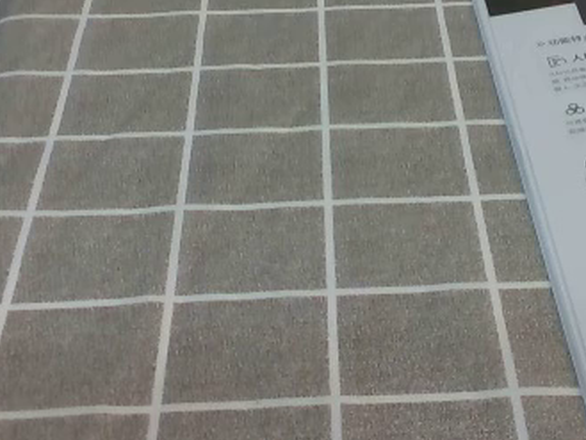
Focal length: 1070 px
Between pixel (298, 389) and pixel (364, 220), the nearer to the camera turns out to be pixel (298, 389).
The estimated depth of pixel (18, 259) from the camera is 13.5 inches.
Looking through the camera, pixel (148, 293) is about 12.9 inches away.
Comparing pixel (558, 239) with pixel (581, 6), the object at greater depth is pixel (581, 6).
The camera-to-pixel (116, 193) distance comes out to 14.2 inches.
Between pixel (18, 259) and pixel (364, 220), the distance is 4.3 inches.
